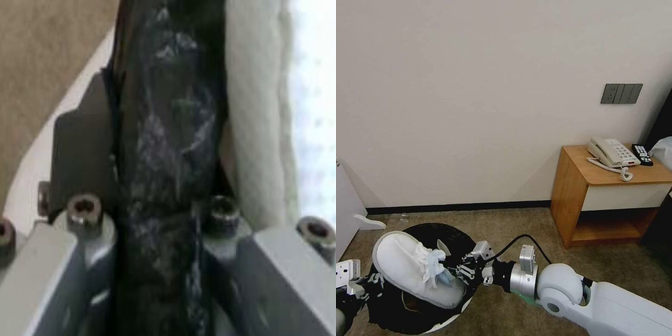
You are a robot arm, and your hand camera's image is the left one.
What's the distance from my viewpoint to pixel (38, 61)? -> Pixel (38, 61) appears at a camera distance of 60.4 centimeters.
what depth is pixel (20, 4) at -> The picture puts pixel (20, 4) at a depth of 62.2 centimeters.
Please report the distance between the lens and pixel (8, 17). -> The picture puts pixel (8, 17) at a depth of 60.8 centimeters.
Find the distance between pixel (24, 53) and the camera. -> The picture puts pixel (24, 53) at a depth of 59.9 centimeters.
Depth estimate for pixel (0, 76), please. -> Pixel (0, 76) is at a depth of 57.2 centimeters.
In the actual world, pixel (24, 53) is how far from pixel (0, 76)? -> From pixel (24, 53) to pixel (0, 76) it is 4.6 centimeters.
